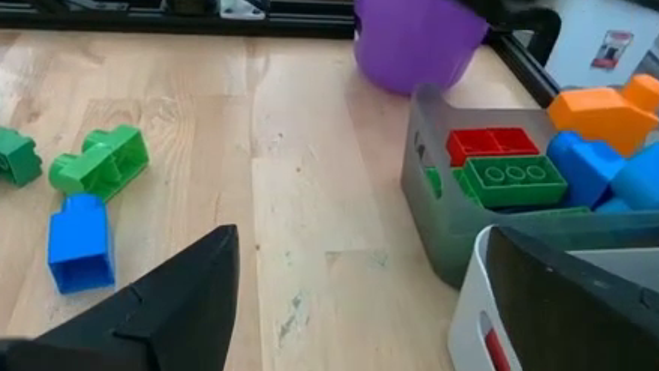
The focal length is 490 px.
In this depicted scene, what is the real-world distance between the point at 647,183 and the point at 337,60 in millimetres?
321

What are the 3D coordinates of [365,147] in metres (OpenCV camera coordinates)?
(0.031, -0.033, 0.420)

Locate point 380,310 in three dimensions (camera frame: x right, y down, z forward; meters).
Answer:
(0.031, 0.076, 0.304)

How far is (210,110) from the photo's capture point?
43.2 centimetres

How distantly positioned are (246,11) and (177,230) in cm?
30.5

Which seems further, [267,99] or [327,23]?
[327,23]

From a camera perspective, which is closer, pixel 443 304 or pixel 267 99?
pixel 443 304

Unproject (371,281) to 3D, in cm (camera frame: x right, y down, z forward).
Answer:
(2.7, 6.2, 31.9)

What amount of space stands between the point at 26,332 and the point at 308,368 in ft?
0.51

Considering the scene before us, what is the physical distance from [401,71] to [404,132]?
0.06m

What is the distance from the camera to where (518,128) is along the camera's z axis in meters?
0.39

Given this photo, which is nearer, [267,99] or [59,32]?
[267,99]

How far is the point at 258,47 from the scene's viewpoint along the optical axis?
52.3 cm

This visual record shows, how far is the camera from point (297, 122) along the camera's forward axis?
1.425 ft

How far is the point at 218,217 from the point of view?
344 millimetres

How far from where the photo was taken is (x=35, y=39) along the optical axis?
482mm

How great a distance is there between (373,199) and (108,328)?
31.7 cm

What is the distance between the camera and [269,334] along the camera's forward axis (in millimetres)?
283

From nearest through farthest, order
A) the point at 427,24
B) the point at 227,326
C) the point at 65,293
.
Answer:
1. the point at 227,326
2. the point at 65,293
3. the point at 427,24

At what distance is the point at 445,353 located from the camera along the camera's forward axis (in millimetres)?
288

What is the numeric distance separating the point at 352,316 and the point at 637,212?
0.17 m

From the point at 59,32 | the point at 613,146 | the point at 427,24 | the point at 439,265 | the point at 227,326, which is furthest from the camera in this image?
the point at 59,32

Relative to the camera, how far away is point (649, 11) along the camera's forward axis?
5.717ft
